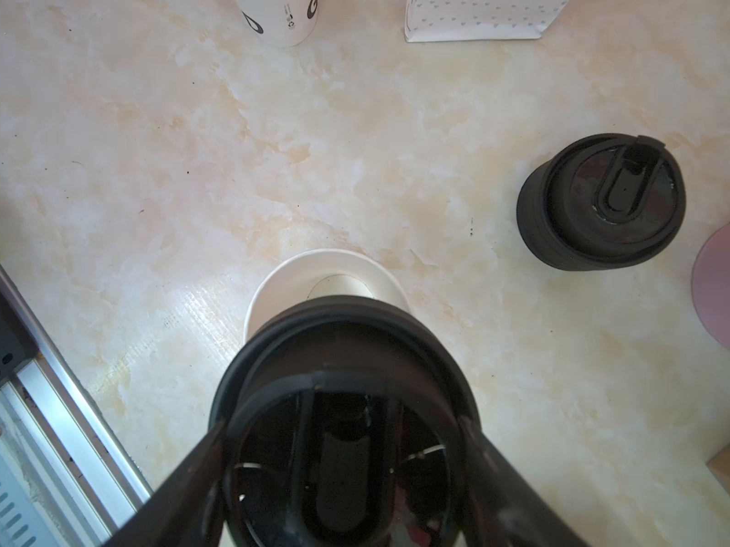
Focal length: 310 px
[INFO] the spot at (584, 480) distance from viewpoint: 27.5 cm.
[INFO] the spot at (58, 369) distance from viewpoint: 25.2 cm.
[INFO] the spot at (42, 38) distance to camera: 25.3 cm.
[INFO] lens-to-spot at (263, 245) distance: 26.2 cm.
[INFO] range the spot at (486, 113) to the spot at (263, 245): 22.2 cm.
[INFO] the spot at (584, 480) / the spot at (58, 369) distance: 46.1 cm.
